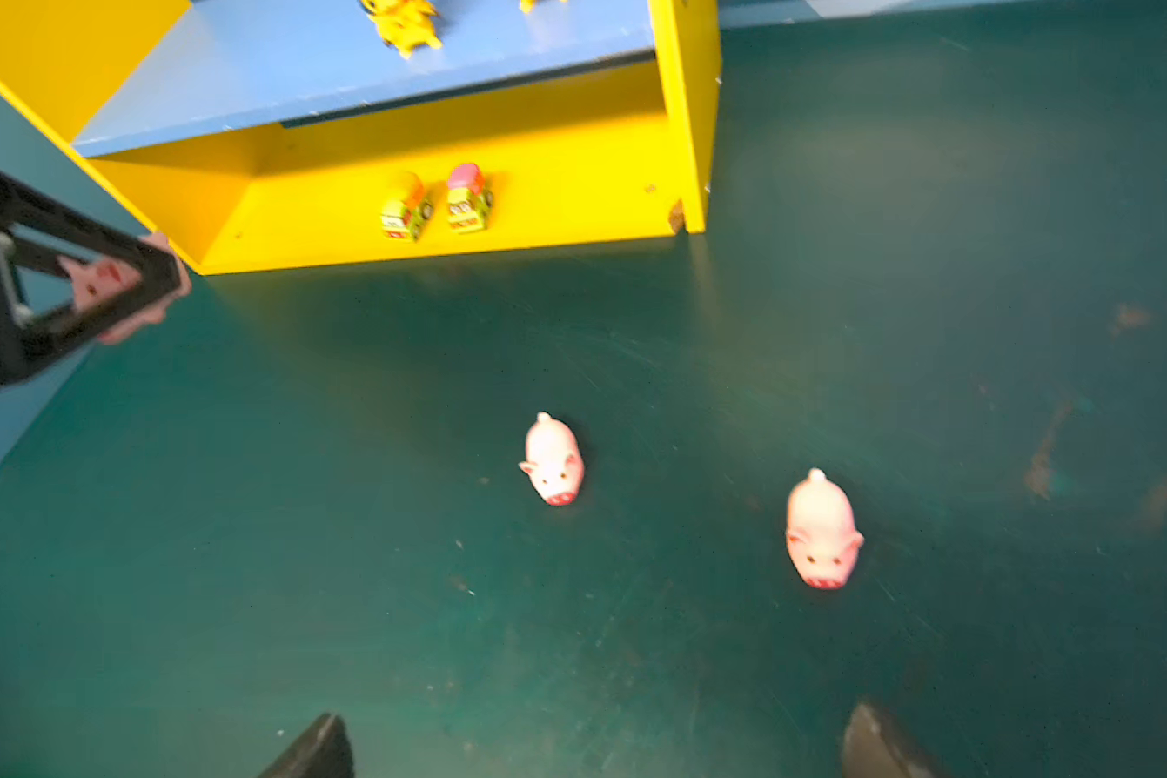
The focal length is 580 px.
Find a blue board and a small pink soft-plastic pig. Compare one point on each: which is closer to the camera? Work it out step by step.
Blue board: at (278, 51), depth ≈ 47.6 cm
Small pink soft-plastic pig: at (823, 541), depth ≈ 28.4 cm
Comparison: 28.4 < 47.6
Answer: small pink soft-plastic pig
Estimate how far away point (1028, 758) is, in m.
0.242
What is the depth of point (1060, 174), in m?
0.378
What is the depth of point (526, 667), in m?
0.318
